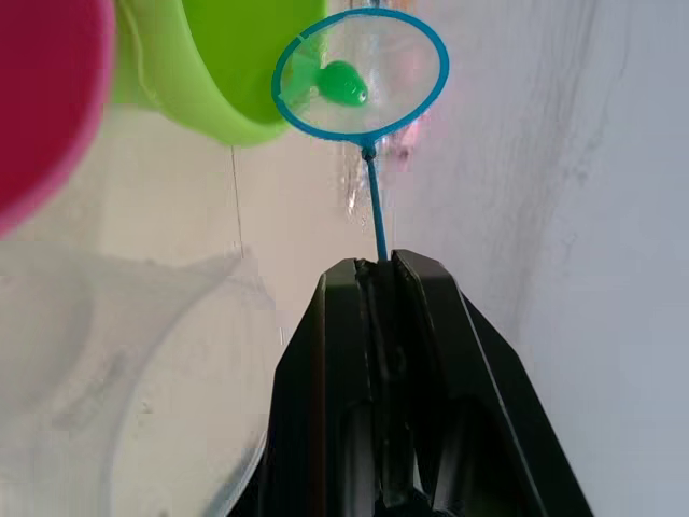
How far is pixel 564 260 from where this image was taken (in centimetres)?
67.3

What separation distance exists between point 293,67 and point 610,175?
0.57 m

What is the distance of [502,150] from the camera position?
63.8cm

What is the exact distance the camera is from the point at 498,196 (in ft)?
2.19

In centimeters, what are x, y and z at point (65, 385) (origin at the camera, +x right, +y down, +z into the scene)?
(-13.3, 6.1, 19.7)

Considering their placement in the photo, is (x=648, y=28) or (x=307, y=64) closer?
(x=307, y=64)

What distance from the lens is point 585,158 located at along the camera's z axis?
1.986 ft

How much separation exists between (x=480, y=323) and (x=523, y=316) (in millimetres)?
732

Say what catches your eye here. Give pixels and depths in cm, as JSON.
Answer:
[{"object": "green fish", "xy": [342, 82], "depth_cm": 17.6}]

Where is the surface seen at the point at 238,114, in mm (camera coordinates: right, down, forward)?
(-41, -54, 161)

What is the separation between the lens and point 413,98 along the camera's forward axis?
176 millimetres

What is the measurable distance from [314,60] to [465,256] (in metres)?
0.59

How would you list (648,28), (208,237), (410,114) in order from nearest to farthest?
(410,114) < (208,237) < (648,28)

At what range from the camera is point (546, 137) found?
612mm

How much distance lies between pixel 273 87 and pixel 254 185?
0.17m

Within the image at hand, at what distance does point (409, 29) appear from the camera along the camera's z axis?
183mm

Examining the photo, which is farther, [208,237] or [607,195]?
[607,195]

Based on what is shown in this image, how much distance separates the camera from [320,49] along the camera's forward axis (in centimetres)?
18.1
